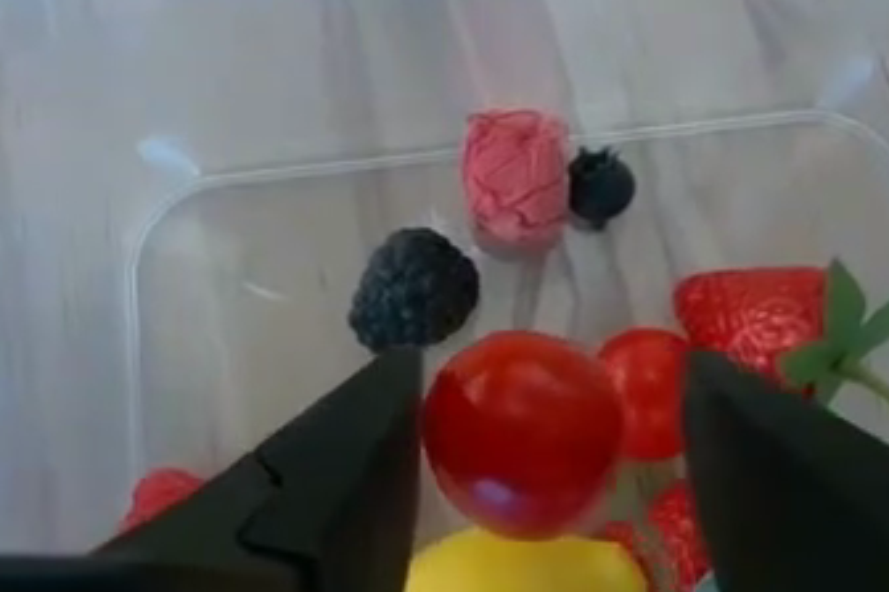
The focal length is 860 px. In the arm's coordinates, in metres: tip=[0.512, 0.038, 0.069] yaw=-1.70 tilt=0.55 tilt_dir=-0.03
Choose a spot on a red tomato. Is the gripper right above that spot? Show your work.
Red tomato: pixel (522, 418)
Going straight down, the gripper lands at: (570, 392)
Error right in the image ≈ -0.006 m
Error up in the image ≈ -0.004 m
Image right, in the arm's axes = (cos(yaw), sin(yaw)) = (cos(-1.70), sin(-1.70)) = (-0.129, -0.992)
Image up, in the arm's axes = (-sin(yaw), cos(yaw)) = (0.992, -0.129)
Move = error right × image right + error up × image up = -0.006 × (-0.129, -0.992) + (-0.004) × (0.992, -0.129) = (-0.003, 0.006) m
Target = tip + move = (0.512, 0.038) + (-0.003, 0.006) = (0.509, 0.044) m
Distance to move = √((-0.003)² + 0.006²) = 0.007 m
Lined up (within 0.02 m)? 0.007 < 0.02, so yes
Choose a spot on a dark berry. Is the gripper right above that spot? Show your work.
Dark berry: pixel (416, 292)
Going straight down, the gripper lands at: (570, 392)
Error right in the image ≈ -0.027 m
Error up in the image ≈ 0.020 m
Image right, in the arm's axes = (cos(yaw), sin(yaw)) = (cos(-1.70), sin(-1.70)) = (-0.129, -0.992)
Image up, in the arm's axes = (-sin(yaw), cos(yaw)) = (0.992, -0.129)
Move = error right × image right + error up × image up = -0.027 × (-0.129, -0.992) + 0.020 × (0.992, -0.129) = (0.023, 0.024) m
Target = tip + move = (0.512, 0.038) + (0.023, 0.024) = (0.535, 0.062) m
Distance to move = √(0.023² + 0.024²) = 0.033 m
Lined up (within 0.02 m)? 0.033 ≥ 0.02, so no
